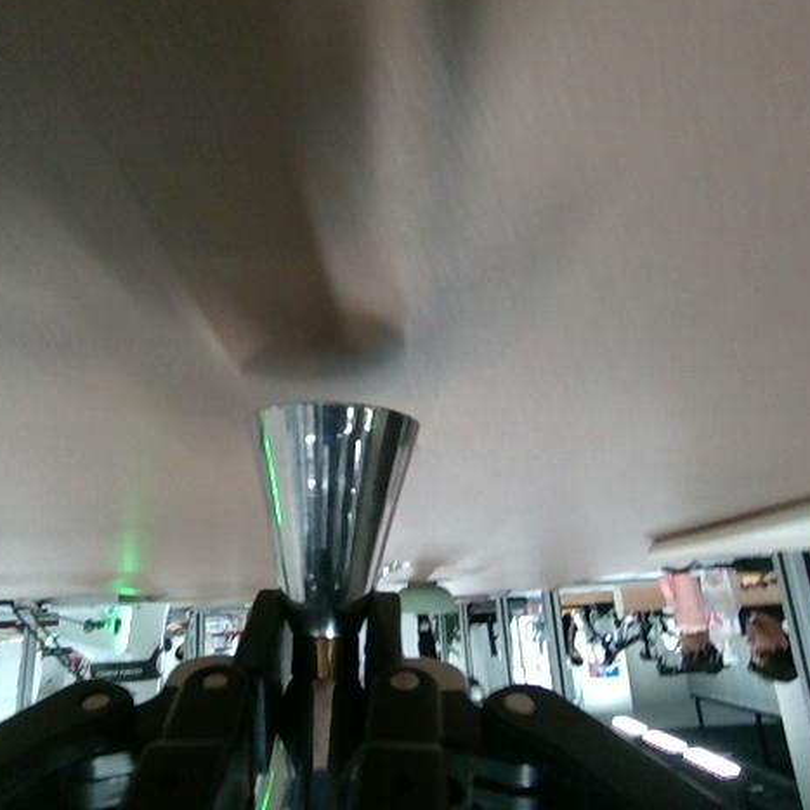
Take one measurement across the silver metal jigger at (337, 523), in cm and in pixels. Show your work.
True span ≈ 4.9 cm
Endpoints: (337, 405), (337, 637)
Apparent span = 637 − 405 = 232 px
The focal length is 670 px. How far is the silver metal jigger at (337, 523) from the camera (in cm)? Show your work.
Depth = focal length × true span ÷ apparent span = 670 × 4.9 ÷ 232 = 14.2 cm
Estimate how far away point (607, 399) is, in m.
0.199
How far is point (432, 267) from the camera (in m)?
0.117
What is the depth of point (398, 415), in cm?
14.5
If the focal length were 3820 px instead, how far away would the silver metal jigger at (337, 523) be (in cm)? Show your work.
Depth = focal length × true span ÷ apparent span = 3820 × 4.9 ÷ 232 = 80.7 cm
